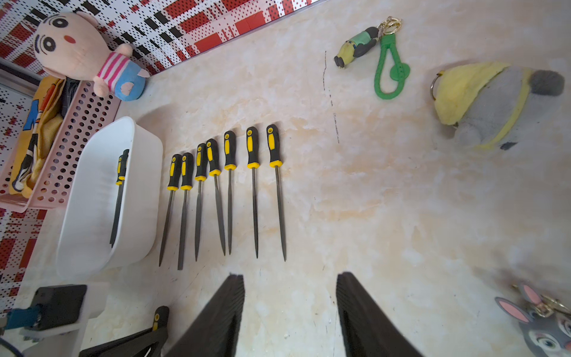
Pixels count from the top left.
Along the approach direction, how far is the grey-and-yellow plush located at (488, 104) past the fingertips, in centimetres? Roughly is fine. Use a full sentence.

In the gripper's forward direction, the gap from the tips to the grey-and-yellow plush located at (488, 104) measures 11 cm.

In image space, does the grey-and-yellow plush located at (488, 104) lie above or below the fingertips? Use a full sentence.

In the photo, the grey-and-yellow plush located at (488, 104) is above the fingertips.

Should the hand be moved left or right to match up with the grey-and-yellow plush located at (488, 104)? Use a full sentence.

From the hand's current position, the grey-and-yellow plush located at (488, 104) is to the right.

